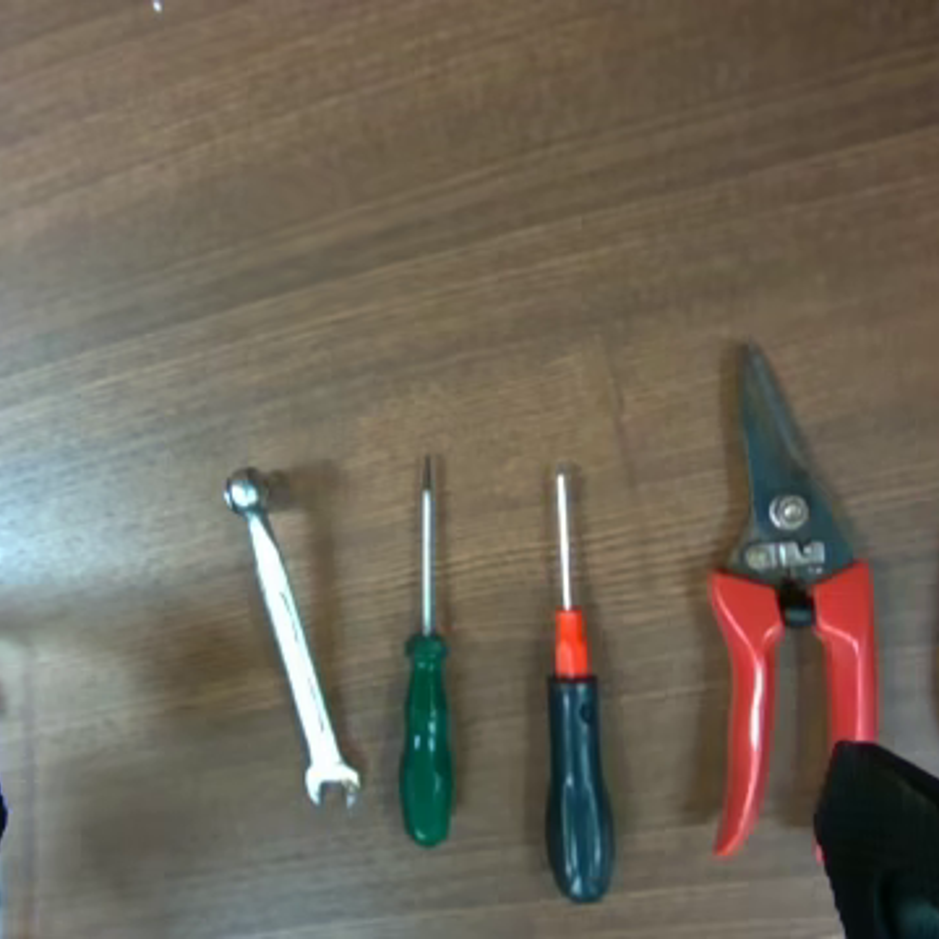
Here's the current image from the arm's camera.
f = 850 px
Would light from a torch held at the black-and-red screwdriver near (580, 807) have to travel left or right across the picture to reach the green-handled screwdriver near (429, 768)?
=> left
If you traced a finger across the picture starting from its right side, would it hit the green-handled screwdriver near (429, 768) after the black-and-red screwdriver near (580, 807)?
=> yes
